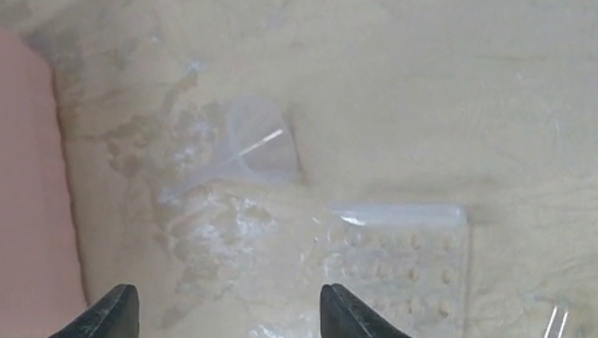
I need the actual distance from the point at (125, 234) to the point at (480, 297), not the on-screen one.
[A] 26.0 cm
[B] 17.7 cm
A
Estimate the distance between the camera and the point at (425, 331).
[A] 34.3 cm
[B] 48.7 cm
A
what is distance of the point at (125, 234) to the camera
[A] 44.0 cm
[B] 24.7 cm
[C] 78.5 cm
A
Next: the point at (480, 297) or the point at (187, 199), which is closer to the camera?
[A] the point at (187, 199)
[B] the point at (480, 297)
B
